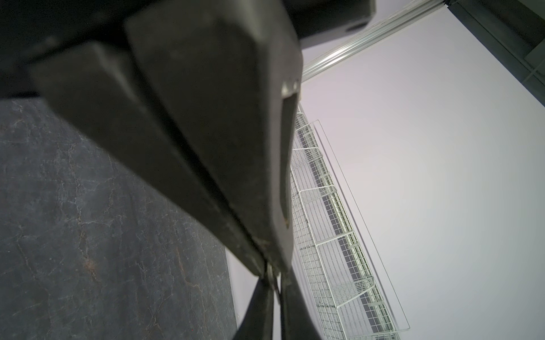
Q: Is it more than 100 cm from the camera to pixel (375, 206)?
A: no
